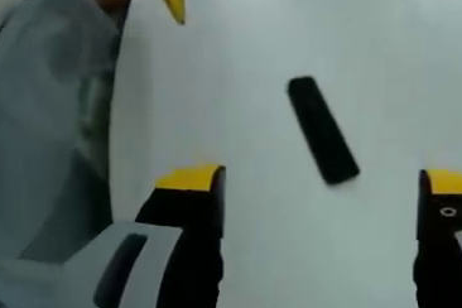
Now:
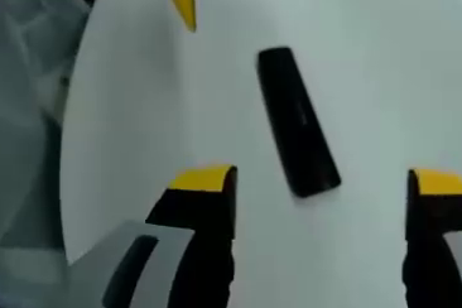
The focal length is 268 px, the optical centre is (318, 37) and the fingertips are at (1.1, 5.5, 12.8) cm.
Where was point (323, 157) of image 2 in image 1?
[344, 154]
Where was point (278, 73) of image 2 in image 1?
[306, 96]
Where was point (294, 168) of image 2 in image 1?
[324, 162]
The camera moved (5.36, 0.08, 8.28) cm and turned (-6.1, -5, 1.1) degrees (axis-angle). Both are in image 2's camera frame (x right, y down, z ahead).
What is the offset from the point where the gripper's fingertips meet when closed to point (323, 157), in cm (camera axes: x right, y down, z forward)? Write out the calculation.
In image 1: (344, 154)
Lens distortion: too large to triangulate
Estimated depth ≈ 20.5 cm
Right of the camera ≈ 0.4 cm
Down from the camera ≈ 9.9 cm
Offset = (right, down, depth) - fingertips = (0.4, 9.9, 20.5) - (1.1, 5.5, 12.8) = (-0.7, 4.4, 7.7) cm
Between the fingers? no
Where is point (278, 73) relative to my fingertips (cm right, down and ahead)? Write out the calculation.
In image 1: (306, 96)
Lens distortion: small
Corrected for the turn = (306, 96) rotated by (6.1, 5, -1.1) degrees = (330, 67)
Shift in x = 330 - 278 = 52 px
Pixels from centre = 330 - 318 = 12 px
Depth = (focal length × move right - pixels from centre × move ahead) / shift = (268 × 5.36 - 12 × 8.28) / 52 = (1436.48 - 99.36) / 52 = 1337.12 / 52 = 25.7 cm
Right of the camera = (x - centre x) × depth / focal length = (278 - 318) × 25.7 / 268 = -3.8 cm
Down from the camera = (y - centre y) × depth / focal length = (73 - 37) × 25.7 / 268 = 3.5 cm
Offset = (right, down, depth) - fingertips = (-3.8, 3.5, 25.7) - (1.1, 5.5, 12.8) = (-4.9, -2.0, 12.9) cm
Between the fingers? no
